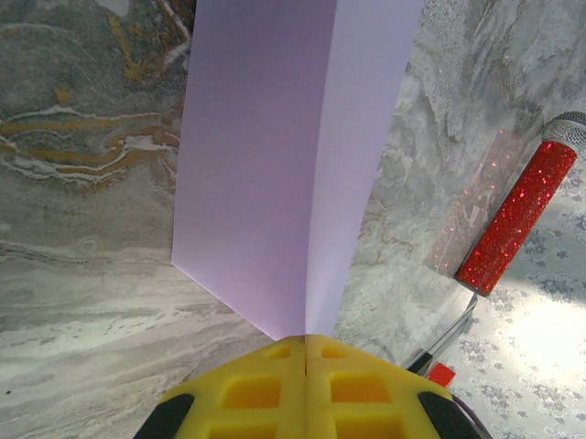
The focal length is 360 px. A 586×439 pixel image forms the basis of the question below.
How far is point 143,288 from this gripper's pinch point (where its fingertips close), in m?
0.048

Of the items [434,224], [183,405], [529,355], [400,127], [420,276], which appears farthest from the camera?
[529,355]

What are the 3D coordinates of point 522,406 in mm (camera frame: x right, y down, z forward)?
(396, 329, 625)

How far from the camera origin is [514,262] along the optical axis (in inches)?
23.92

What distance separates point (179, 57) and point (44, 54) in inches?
1.04

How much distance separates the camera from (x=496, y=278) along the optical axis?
38.4 centimetres

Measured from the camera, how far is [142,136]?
82 mm

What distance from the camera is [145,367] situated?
114 mm

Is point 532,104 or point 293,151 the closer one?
point 293,151

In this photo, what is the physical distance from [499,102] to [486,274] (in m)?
0.198

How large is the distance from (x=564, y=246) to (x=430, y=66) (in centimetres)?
54.2

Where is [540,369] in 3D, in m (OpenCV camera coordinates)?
(0.410, 0.253, 0.599)

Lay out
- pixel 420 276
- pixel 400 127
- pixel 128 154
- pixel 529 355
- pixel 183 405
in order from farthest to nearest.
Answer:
pixel 529 355
pixel 420 276
pixel 400 127
pixel 128 154
pixel 183 405

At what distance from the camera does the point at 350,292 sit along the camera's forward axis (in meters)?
0.209

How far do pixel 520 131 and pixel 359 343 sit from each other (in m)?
0.259

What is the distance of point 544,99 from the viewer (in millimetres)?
362

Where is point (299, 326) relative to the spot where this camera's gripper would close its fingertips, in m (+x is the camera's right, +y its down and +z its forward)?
(-0.001, -0.007, 0.001)

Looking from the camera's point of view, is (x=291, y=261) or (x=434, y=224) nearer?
(x=291, y=261)

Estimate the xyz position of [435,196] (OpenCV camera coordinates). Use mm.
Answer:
(94, -16, 245)

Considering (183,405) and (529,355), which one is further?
(529,355)

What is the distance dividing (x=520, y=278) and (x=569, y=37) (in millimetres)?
404

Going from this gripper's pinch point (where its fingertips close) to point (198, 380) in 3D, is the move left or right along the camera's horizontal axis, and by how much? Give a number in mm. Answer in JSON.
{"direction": "left", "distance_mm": 20}

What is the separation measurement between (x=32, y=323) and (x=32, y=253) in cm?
1.8

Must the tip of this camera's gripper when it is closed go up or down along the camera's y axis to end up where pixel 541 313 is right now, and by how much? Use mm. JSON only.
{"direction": "down", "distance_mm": 120}

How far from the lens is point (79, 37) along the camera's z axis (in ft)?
0.217

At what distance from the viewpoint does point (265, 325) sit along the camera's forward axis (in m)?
0.097

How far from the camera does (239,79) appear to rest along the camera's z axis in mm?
78
